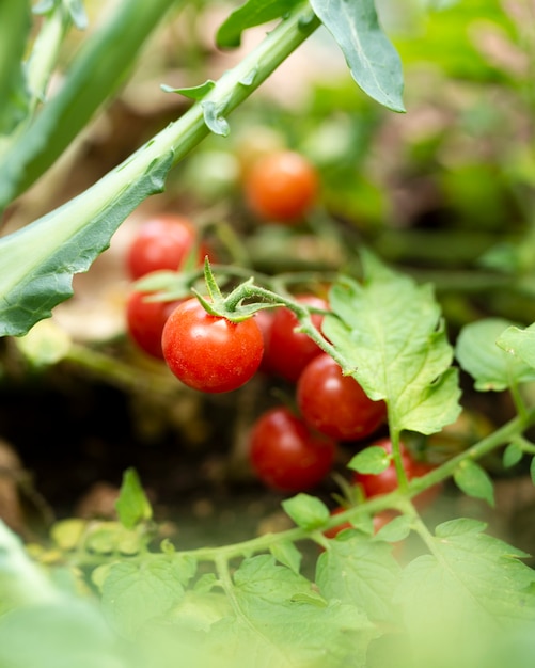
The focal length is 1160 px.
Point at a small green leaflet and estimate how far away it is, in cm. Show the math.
Position in the image: (396, 347)
Endpoints: (362, 251), (441, 428)
Apparent size = sqrt((441 - 362)**2 + (428 - 251)**2) = 194 px
True size ~ 5.0 cm
Distance = focal length * true size / apparent size = 1160 * 5.0 / 194 = 29.9 cm
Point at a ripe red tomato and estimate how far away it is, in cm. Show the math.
Position in the image: (210, 348)
Endpoints: (163, 330), (257, 367)
Apparent size = sqrt((257 - 163)**2 + (367 - 330)**2) = 101 px
True size ~ 2.5 cm
Distance = focal length * true size / apparent size = 1160 * 2.5 / 101 = 28.7 cm
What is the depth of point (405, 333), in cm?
30.2
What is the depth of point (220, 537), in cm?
36.0
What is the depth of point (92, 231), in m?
0.285
